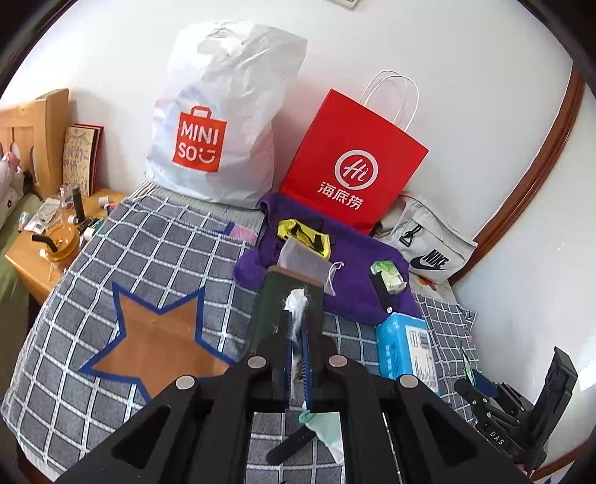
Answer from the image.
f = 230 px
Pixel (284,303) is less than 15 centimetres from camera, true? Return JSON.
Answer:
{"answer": false}
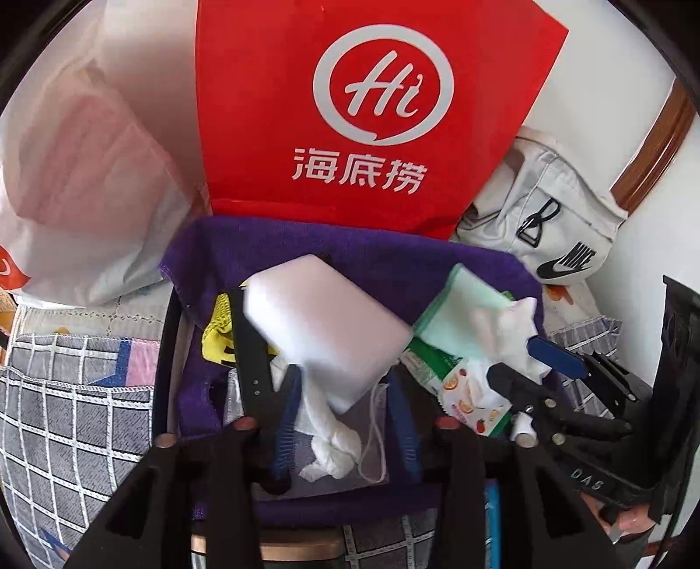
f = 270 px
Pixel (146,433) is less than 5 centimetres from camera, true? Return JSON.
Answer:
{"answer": false}
